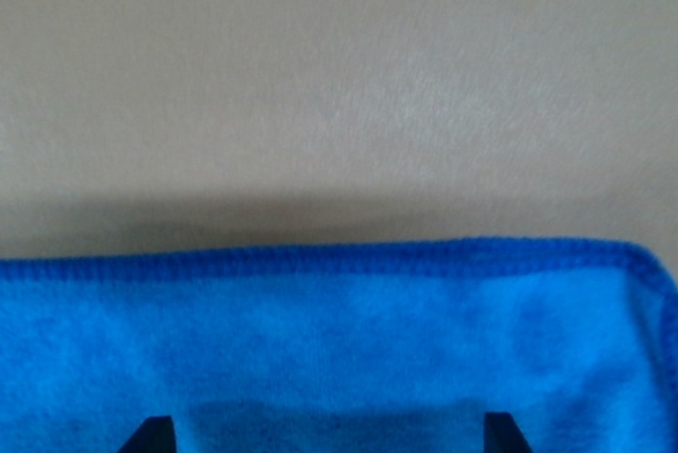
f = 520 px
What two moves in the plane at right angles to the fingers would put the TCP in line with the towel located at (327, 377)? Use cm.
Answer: left by 0.1 cm / up by 1.8 cm
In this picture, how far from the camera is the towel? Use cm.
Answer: approximately 15.7 cm
